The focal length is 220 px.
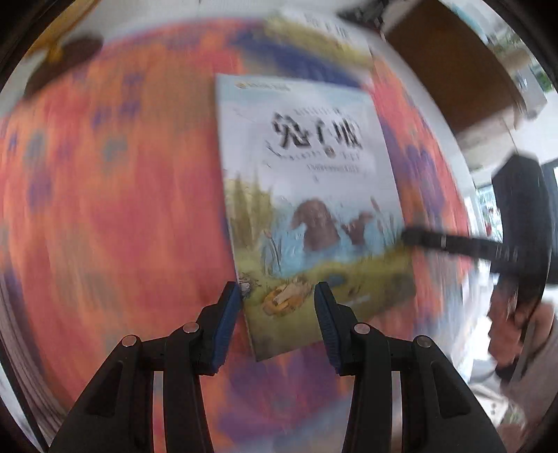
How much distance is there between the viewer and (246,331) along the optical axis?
12.6 cm

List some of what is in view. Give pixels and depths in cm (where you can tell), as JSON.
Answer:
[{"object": "brown cabinet", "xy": [450, 62]}, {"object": "orange flowered cloth", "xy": [121, 209], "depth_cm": 11.1}]

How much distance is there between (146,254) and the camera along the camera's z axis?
0.113 meters

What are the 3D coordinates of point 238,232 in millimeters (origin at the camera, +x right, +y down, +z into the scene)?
(-24, 0, 133)

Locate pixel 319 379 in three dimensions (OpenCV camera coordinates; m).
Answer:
(0.033, 0.113, 0.134)

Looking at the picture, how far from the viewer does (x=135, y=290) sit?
0.351 feet

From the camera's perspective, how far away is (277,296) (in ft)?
0.437

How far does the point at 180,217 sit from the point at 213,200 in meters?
0.024

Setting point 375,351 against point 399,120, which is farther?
point 399,120

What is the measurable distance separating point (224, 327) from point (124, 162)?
4.93 inches

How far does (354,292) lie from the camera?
0.502 ft

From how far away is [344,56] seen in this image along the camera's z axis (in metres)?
0.216

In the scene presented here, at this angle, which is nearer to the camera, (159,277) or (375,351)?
(375,351)

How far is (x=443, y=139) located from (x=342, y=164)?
0.290 metres

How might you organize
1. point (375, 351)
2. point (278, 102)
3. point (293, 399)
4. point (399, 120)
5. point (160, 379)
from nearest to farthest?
point (375, 351), point (160, 379), point (293, 399), point (278, 102), point (399, 120)

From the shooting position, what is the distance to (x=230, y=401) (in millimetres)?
112

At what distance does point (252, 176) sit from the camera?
0.141 m

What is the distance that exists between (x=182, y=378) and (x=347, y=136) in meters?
0.210
